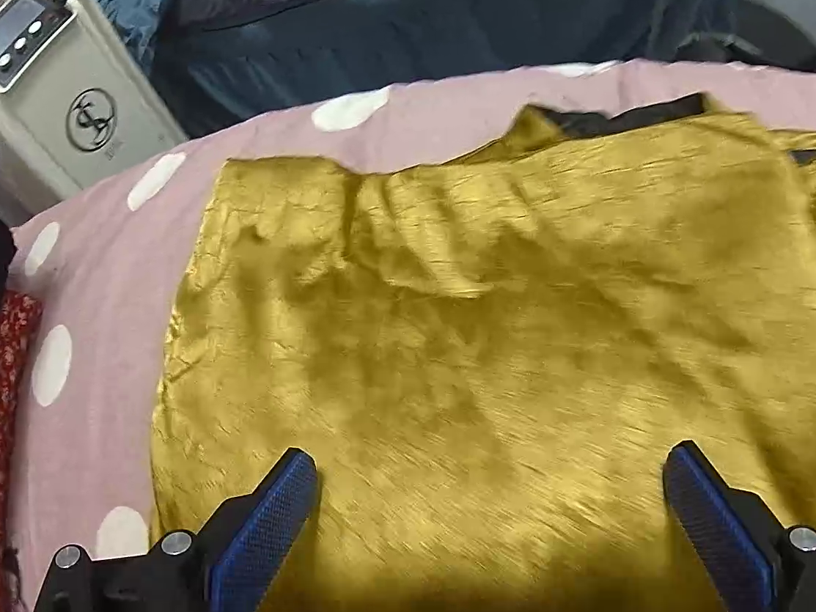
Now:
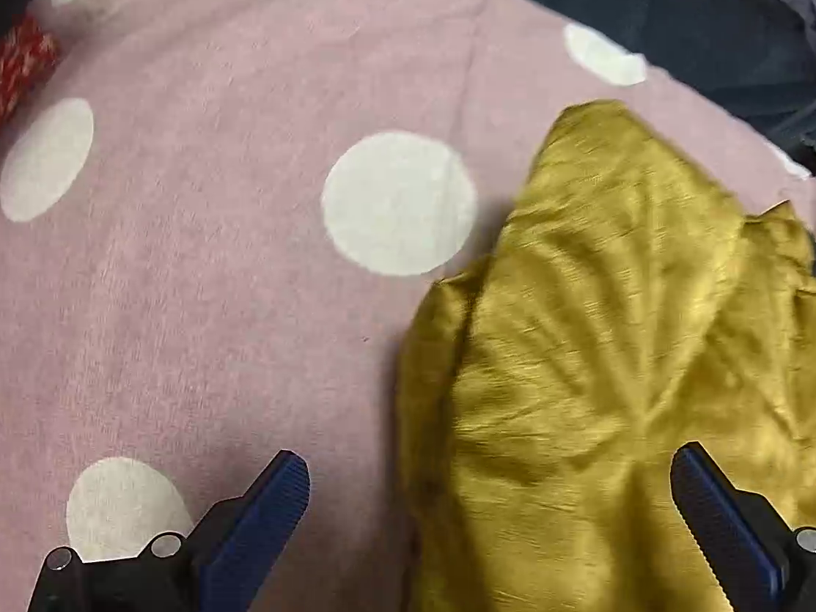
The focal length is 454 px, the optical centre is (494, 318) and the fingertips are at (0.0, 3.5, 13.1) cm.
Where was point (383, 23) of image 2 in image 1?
[194, 191]
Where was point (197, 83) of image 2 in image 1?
[111, 283]
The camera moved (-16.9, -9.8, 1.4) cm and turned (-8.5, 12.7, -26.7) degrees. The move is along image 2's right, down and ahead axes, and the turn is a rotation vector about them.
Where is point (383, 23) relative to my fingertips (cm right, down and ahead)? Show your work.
In image 1: (194, 191)
Lens distortion: too large to triangulate
Depth by eye ≈ 22.5 cm
Right of the camera ≈ -6.7 cm
Down from the camera ≈ -17.8 cm
Offset = (right, down, depth) − fingertips = (-6.7, -17.8, 22.5) − (0.0, 3.5, 13.1) = (-6.7, -21.3, 9.4) cm
Would the fingertips close on that exact spot? no
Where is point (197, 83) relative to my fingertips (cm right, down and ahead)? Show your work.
In image 1: (111, 283)
Lens distortion: too large to triangulate
Depth by eye ≈ 18.2 cm
Right of the camera ≈ -16.1 cm
Down from the camera ≈ -12.8 cm
Offset = (right, down, depth) − fingertips = (-16.1, -12.8, 18.2) − (0.0, 3.5, 13.1) = (-16.1, -16.3, 5.1) cm
Would the fingertips close on that exact spot? no
